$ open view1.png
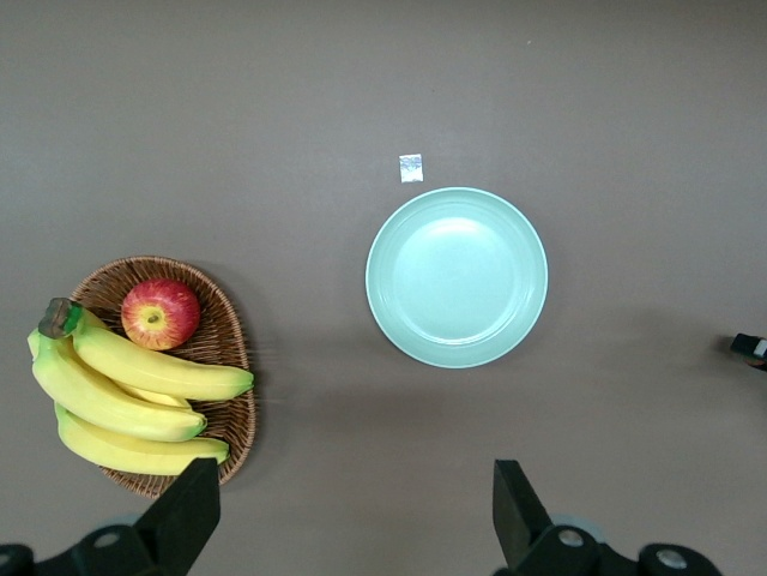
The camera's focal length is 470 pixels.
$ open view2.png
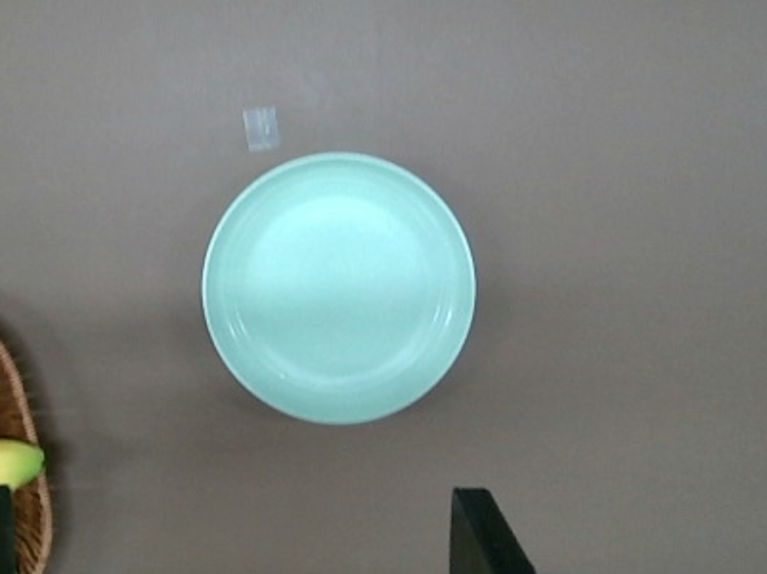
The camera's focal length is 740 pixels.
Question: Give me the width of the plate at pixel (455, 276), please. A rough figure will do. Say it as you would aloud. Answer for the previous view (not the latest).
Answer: One hundred ninety-nine millimetres.

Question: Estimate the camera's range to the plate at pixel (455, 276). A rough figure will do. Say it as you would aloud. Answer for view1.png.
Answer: Five hundred twenty-one millimetres.

